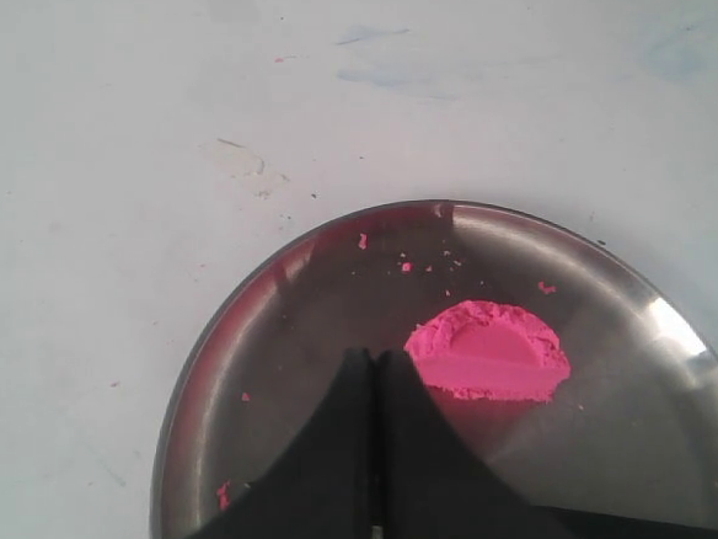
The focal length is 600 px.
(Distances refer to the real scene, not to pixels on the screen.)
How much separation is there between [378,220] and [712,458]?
0.621 ft

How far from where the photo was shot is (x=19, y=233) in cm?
29.9

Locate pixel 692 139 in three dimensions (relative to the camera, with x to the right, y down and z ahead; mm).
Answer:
(221, -86, 397)

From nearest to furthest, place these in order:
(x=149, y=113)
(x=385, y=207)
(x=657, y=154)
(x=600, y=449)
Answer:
1. (x=600, y=449)
2. (x=385, y=207)
3. (x=149, y=113)
4. (x=657, y=154)

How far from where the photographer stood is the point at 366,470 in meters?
0.080

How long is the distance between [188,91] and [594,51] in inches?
11.33

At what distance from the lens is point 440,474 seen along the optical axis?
0.076m

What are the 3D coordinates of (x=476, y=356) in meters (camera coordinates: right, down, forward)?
(0.049, 0.036, 0.257)

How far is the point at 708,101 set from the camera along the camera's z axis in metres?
0.419

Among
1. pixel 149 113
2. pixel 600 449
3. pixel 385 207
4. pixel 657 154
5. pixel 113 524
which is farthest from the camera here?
pixel 657 154

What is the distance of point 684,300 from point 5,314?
0.337 m

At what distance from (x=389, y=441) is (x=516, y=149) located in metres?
0.316

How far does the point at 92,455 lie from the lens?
25.2cm

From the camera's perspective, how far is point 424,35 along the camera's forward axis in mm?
417

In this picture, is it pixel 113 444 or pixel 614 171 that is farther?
pixel 614 171

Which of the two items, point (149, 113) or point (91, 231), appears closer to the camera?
point (91, 231)

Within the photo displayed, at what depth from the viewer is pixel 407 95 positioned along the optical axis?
38.4cm

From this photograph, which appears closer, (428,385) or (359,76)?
(428,385)

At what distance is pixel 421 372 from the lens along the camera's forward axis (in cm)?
26.9

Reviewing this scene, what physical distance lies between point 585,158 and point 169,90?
259mm

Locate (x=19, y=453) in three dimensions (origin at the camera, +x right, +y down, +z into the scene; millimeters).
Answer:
(-134, 72, 249)

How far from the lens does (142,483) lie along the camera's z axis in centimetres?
24.9

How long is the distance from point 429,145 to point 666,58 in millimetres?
214
